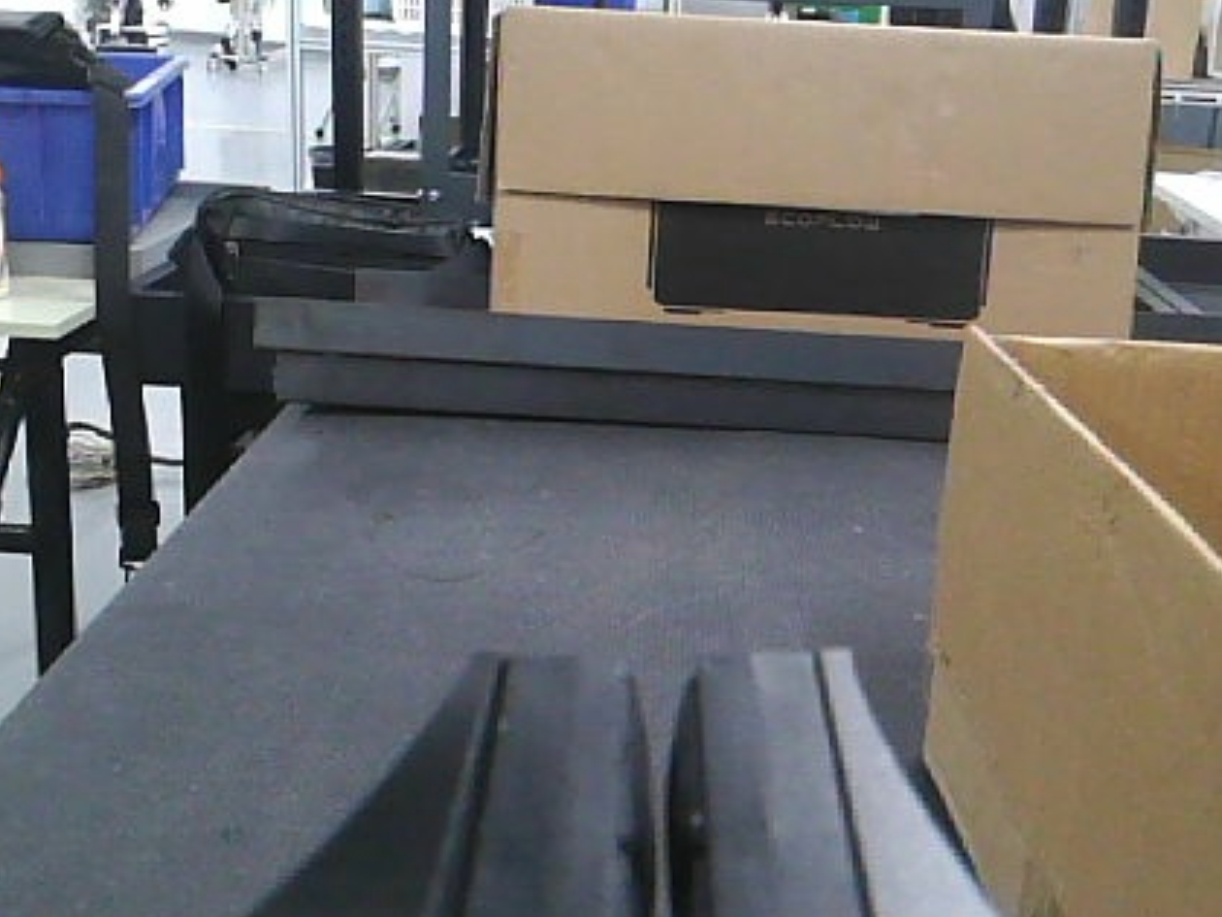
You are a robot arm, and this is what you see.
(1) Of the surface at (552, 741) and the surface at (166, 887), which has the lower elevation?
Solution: The surface at (166, 887).
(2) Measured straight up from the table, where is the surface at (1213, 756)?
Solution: About 15.6 cm.
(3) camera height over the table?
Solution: About 34.8 cm.
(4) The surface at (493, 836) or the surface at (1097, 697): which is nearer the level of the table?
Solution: The surface at (1097, 697).
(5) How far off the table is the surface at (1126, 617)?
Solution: About 16.4 cm.
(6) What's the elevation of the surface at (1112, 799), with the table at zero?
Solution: About 10.9 cm.
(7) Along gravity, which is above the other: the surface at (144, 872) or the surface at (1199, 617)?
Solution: The surface at (1199, 617).
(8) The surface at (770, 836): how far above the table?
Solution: About 30.0 cm.
